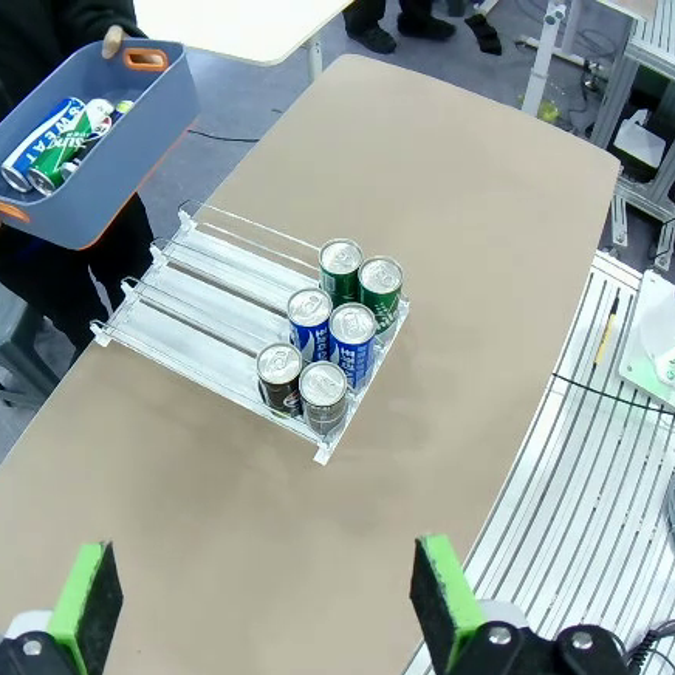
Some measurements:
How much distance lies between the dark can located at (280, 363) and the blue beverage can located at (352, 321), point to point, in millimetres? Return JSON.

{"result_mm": 90}

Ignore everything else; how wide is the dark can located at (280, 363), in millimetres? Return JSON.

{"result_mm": 42}

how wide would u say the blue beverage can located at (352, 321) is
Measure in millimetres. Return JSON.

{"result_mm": 46}

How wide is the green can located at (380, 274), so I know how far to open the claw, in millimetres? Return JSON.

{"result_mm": 46}

